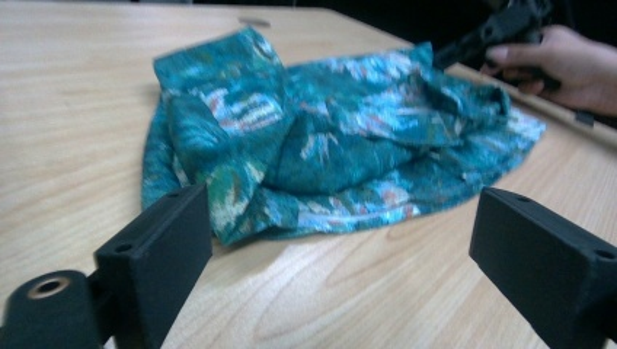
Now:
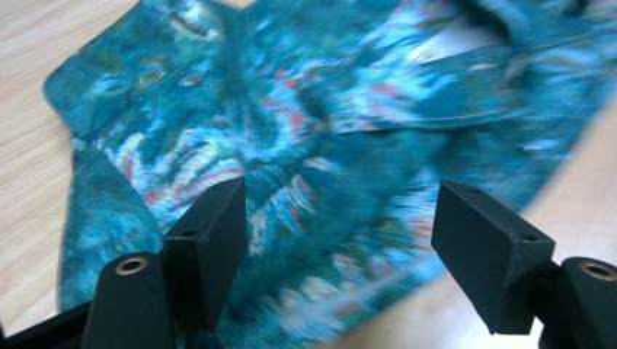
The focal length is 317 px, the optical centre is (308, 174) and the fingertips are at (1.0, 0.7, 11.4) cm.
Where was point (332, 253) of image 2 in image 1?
[329, 195]
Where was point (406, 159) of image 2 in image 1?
[385, 158]
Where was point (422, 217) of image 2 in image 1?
[391, 190]
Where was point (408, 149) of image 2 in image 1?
[388, 150]
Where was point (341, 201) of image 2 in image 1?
[342, 162]
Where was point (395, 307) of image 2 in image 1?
[366, 231]
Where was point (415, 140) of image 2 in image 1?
[392, 148]
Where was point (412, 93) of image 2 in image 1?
[392, 124]
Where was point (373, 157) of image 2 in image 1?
[365, 146]
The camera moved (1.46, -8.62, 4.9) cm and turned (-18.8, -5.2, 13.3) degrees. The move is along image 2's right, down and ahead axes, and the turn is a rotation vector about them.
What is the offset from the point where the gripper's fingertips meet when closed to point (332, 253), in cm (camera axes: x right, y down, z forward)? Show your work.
Match in image 1: (329, 195)
Lens distortion: small
Without the rotation = (329, 195) rotated by (18.8, 5.2, -13.3) degrees = (351, 80)
Disparity in y = 80 - 253 = -173 px
Pixels from centre = 80 - 174 = -94 px
Depth = (focal length * move down - pixels from centre * move ahead) / disparity = (317 * (-8.62) - (-94) * 4.9) / (-173) = (-2732.54 - (-460.6)) / (-173) = -2271.94 / (-173) = 13.1 cm
Right of the camera = (x - centre x) * depth / focal length = (332 - 308) * 13.1 / 317 = 1.0 cm
Down from the camera = (y - centre y) * depth / focal length = (253 - 174) * 13.1 / 317 = 3.3 cm
From the fingertips = (right, down, depth) - fingertips = (1.0, 3.3, 13.1) - (1.0, 0.7, 11.4) = (0.0, 2.6, 1.7) cm
Between the fingers? no
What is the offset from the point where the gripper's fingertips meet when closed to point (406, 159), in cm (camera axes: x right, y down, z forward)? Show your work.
Match in image 1: (385, 158)
Lens distortion: small
Without the rotation = (385, 158) rotated by (18.8, 5.2, -13.3) degrees = (405, 23)
Disparity in y = 23 - 159 = -136 px
Pixels from centre = 23 - 174 = -151 px
Depth = (focal length * move down - pixels from centre * move ahead) / disparity = (317 * (-8.62) - (-151) * 4.9) / (-136) = (-2732.54 - (-739.9)) / (-136) = -1992.64 / (-136) = 14.7 cm
Right of the camera = (x - centre x) * depth / focal length = (406 - 308) * 14.7 / 317 = 4.5 cm
Down from the camera = (y - centre y) * depth / focal length = (159 - 174) * 14.7 / 317 = -0.7 cm
From the fingertips = (right, down, depth) - fingertips = (4.5, -0.7, 14.7) - (1.0, 0.7, 11.4) = (3.5, -1.4, 3.3) cm
Between the fingers? no
